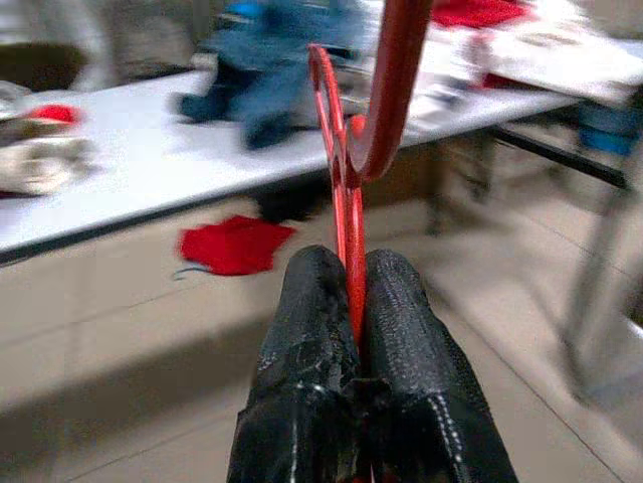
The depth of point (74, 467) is 88.5 centimeters.
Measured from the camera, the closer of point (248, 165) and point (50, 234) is point (50, 234).
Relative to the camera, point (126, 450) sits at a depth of 90.6 centimeters.
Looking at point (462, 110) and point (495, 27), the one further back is point (495, 27).
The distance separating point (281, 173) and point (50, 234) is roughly 23.0 centimeters.
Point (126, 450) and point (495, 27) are 110.0 centimeters apart.
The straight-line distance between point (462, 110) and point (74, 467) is 104.1 centimeters.
